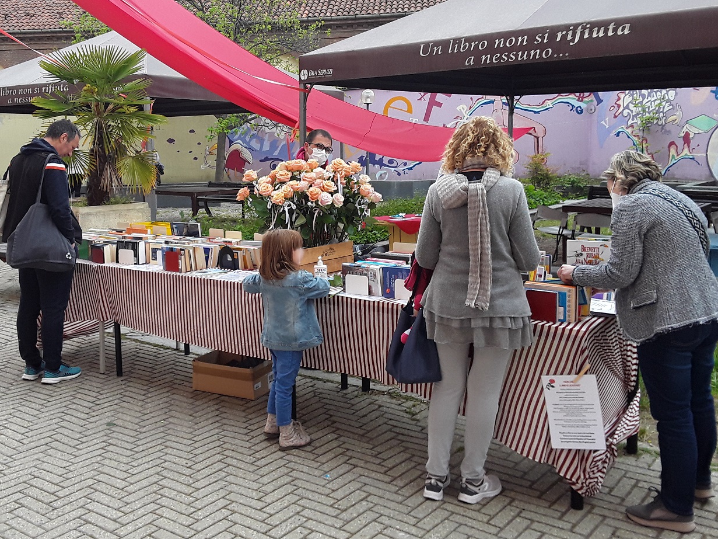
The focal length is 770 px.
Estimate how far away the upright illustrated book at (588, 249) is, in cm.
404.3
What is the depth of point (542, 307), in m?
3.73
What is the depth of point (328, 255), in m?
4.77
